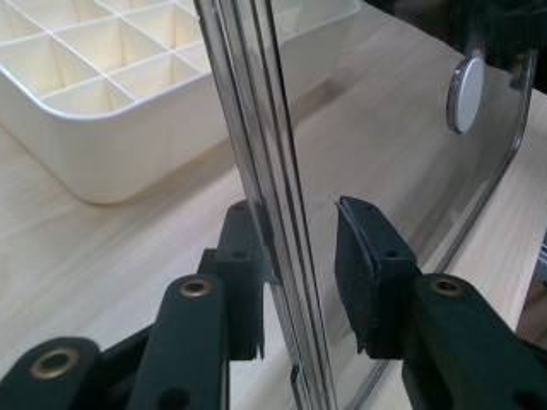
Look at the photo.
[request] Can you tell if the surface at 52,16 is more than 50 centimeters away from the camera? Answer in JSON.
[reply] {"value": false}
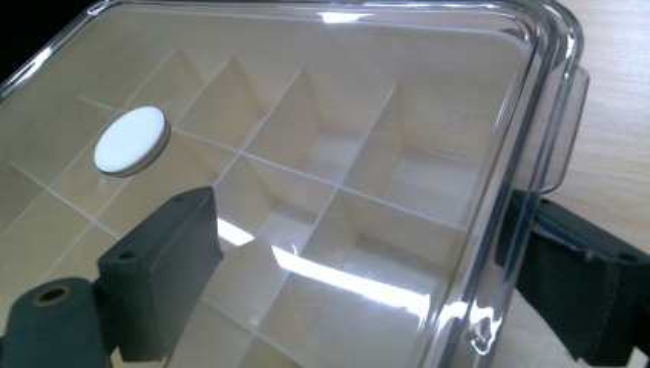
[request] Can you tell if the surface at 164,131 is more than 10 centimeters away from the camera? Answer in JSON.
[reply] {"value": true}
